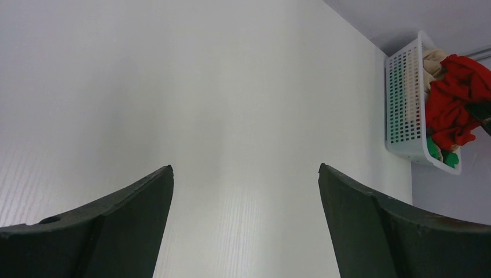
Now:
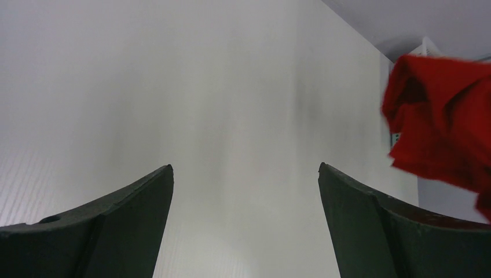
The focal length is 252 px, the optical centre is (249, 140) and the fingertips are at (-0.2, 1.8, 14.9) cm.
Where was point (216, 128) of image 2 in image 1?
[211, 127]
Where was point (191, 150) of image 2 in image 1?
[188, 150]
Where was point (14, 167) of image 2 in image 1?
[10, 164]
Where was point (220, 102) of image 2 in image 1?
[215, 101]
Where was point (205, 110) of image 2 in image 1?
[201, 110]
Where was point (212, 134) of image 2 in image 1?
[208, 134]
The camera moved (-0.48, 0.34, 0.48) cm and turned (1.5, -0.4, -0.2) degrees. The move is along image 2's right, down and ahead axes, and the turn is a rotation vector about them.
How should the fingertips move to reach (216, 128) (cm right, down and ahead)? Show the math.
In image 1: (211, 127)
Lens distortion: small
Corrected for the turn = (211, 127) rotated by (-1.5, 0.4, 0.2) degrees = (213, 133)
Shift in y = 133 - 128 = 5 px, too small to triangulate
Depth ≈ 35.4 cm
Right of the camera = (x - centre x) * depth / focal length = (216 - 249) * 35.4 / 252 = -4.6 cm
Down from the camera = (y - centre y) * depth / focal length = (128 - 140) * 35.4 / 252 = -1.7 cm
Offset = (right, down, depth) - fingertips = (-4.6, -1.7, 35.4) - (-0.2, 1.8, 14.9) = (-4.4, -3.5, 20.5) cm
Between the fingers? no
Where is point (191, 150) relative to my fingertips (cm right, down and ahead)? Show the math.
In image 1: (188, 150)
Lens distortion: small
Corrected for the turn = (188, 150) rotated by (-1.5, 0.4, 0.2) degrees = (190, 156)
Shift in y = 156 - 150 = 6 px, too small to triangulate
Depth ≈ 32.7 cm
Right of the camera = (x - centre x) * depth / focal length = (191 - 249) * 32.7 / 252 = -7.5 cm
Down from the camera = (y - centre y) * depth / focal length = (150 - 140) * 32.7 / 252 = 1.3 cm
Offset = (right, down, depth) - fingertips = (-7.5, 1.3, 32.7) - (-0.2, 1.8, 14.9) = (-7.3, -0.5, 17.8) cm
Between the fingers? no
